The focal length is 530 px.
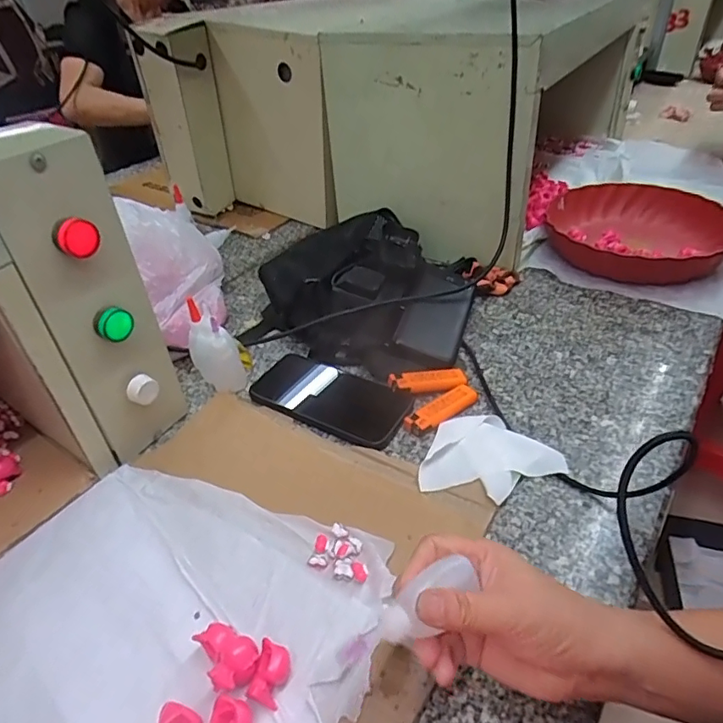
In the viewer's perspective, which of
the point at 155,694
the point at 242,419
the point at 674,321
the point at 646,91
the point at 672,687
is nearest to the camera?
the point at 672,687

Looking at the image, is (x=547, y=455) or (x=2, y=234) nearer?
(x=2, y=234)

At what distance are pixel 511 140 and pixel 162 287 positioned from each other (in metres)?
0.47

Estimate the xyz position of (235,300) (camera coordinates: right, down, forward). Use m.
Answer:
(-0.175, -0.085, 0.733)

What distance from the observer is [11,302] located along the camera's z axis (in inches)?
14.63

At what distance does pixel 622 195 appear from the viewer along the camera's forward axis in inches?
32.65

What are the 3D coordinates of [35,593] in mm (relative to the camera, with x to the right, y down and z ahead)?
(-234, 166, 378)

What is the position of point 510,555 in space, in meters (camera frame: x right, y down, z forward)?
(0.090, 0.117, 0.318)

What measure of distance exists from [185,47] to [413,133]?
38.0 cm

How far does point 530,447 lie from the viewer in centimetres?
47.8

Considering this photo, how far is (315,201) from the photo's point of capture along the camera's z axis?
0.97 meters

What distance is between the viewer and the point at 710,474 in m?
1.20

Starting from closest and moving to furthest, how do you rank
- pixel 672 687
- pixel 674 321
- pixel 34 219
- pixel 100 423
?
pixel 672 687, pixel 34 219, pixel 100 423, pixel 674 321

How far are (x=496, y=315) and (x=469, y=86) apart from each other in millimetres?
278

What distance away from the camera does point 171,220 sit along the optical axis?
0.73m

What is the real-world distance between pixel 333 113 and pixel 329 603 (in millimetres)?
648

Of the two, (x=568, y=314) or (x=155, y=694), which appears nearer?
(x=155, y=694)

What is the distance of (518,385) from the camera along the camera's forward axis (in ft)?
1.83

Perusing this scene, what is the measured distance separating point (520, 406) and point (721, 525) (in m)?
0.94

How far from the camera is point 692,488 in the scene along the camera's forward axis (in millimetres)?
1188

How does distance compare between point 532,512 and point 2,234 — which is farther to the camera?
point 532,512

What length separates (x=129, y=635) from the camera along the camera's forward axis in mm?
356

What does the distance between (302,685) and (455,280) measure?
465mm
